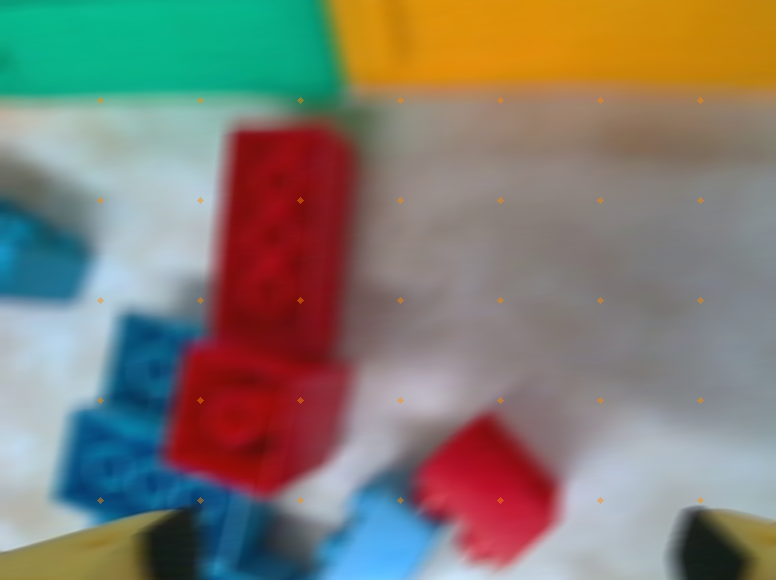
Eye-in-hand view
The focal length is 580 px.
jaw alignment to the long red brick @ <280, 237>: Left 1.7 inches, up 0.9 inches
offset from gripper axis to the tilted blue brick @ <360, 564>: Left 0.8 inches, down 1.9 inches
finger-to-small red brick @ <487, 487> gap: 2.0 inches
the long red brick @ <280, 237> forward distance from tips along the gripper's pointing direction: 3.6 inches
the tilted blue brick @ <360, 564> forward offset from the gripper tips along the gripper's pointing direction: 1.5 inches
